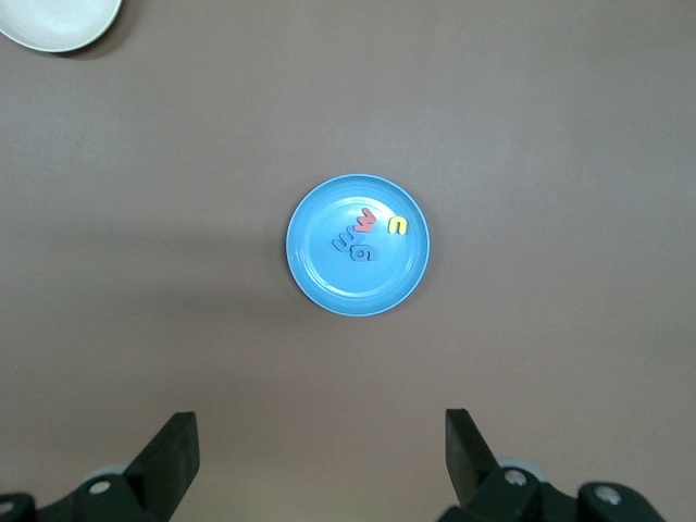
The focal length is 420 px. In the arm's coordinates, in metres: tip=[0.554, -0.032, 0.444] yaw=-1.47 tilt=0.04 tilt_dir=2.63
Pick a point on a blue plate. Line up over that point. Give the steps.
Blue plate: at (359, 239)
Spot straight below the gripper: (345, 259)
Offset right in the picture ≈ 0.019 m
Offset up in the picture ≈ 0.029 m
Picture right, in the arm's axes = (cos(yaw), sin(yaw)) = (cos(-1.47), sin(-1.47)) = (0.101, -0.995)
Picture up, in the arm's axes = (-sin(yaw), cos(yaw)) = (0.995, 0.101)
Move = offset right × picture right + offset up × picture up = 0.019 × (0.101, -0.995) + 0.029 × (0.995, 0.101) = (0.031, -0.016) m
Goal = tip + move = (0.554, -0.032) + (0.031, -0.016) = (0.585, -0.048) m
Length of the move = √(0.031² + (-0.016)²) = 0.035 m
Lined up already (within 0.02 m)? 0.035 ≥ 0.02, so no
